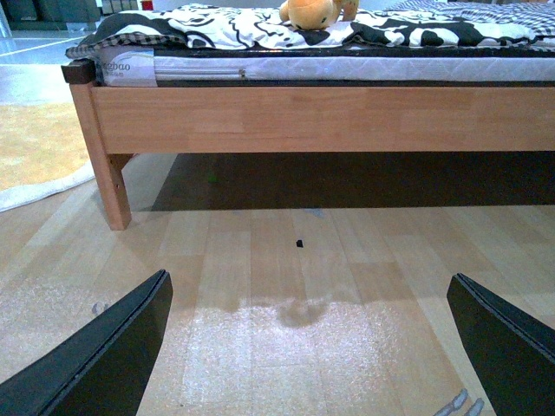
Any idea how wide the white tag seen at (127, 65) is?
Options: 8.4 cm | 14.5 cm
8.4 cm

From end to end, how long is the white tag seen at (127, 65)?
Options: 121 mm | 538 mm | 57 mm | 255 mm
121 mm

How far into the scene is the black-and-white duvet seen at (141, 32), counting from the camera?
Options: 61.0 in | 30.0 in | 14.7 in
30.0 in

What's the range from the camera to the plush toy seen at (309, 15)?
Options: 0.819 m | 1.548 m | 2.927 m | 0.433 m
0.819 m

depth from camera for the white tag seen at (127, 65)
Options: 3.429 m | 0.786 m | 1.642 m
0.786 m

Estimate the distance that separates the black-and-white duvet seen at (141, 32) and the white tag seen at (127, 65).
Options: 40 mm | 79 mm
79 mm

